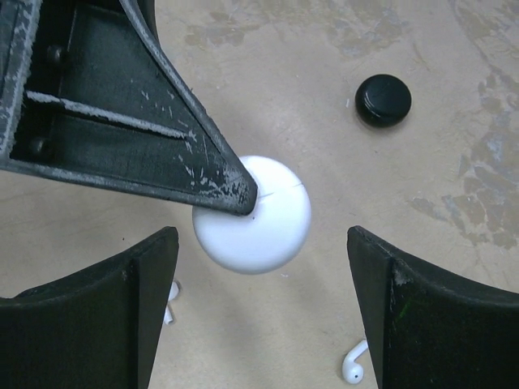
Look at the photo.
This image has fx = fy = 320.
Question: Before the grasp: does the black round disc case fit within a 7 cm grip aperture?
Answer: Yes

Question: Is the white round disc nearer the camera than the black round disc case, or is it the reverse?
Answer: The white round disc

